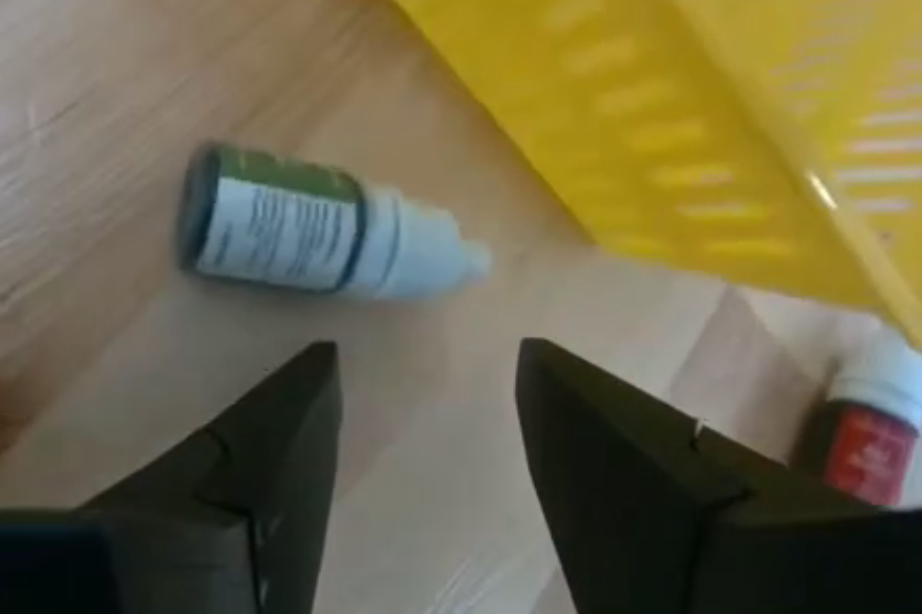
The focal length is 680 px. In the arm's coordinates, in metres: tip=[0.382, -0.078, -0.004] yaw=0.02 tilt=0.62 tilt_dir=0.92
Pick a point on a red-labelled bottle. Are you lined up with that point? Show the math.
Red-labelled bottle: pixel (862, 439)
Going straight down, the gripper lands at: (419, 368)
Error right in the image ≈ 0.099 m
Error up in the image ≈ -0.016 m
Image right, in the arm's axes = (cos(yaw), sin(yaw)) = (cos(0.02), sin(0.02)) = (1.000, 0.020)
Image up, in the arm's axes = (-sin(yaw), cos(yaw)) = (-0.020, 1.000)
Move = error right * image right + error up * image up = 0.099 * (1.000, 0.020) + (-0.016) * (-0.020, 1.000) = (0.099, -0.014) m
Goal = tip + move = (0.382, -0.078) + (0.099, -0.014) = (0.481, -0.092) m
Length of the move = sqrt(0.099^2 + (-0.014)^2) = 0.100 m
Lined up (within 0.02 m)? 0.100 >= 0.02, so no
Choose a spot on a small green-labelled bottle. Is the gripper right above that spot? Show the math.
Small green-labelled bottle: pixel (323, 246)
Going straight down, the gripper lands at: (419, 368)
Error right in the image ≈ -0.022 m
Error up in the image ≈ 0.018 m
Image right, in the arm's axes = (cos(yaw), sin(yaw)) = (cos(0.02), sin(0.02)) = (1.000, 0.020)
Image up, in the arm's axes = (-sin(yaw), cos(yaw)) = (-0.020, 1.000)
Move = error right * image right + error up * image up = -0.022 * (1.000, 0.020) + 0.018 * (-0.020, 1.000) = (-0.022, 0.018) m
Goal = tip + move = (0.382, -0.078) + (-0.022, 0.018) = (0.360, -0.060) m
Length of the move = sqrt((-0.022)^2 + 0.018^2) = 0.028 m
Lined up (within 0.02 m)? 0.028 >= 0.02, so no
